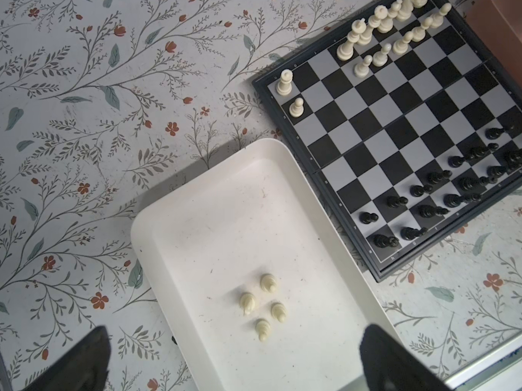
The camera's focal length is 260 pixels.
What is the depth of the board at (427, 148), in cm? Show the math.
Actual size ≈ 24.6 cm
Edges: (343, 24), (473, 216)
Size in pixels = √((473 - 343)² + (216 - 24)²) = 232 px
Distance = focal length × actual size / size in pixels = 260 × 24.6 / 232 = 27.6 cm
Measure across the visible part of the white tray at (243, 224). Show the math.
Actual size ≈ 19.1 cm
Edges: (176, 337), (341, 241)
Size in pixels = √((341 - 176)² + (337 - 241)²) = 191 px
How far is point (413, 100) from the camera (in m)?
0.289
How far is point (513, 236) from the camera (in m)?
0.283
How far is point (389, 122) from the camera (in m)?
0.287
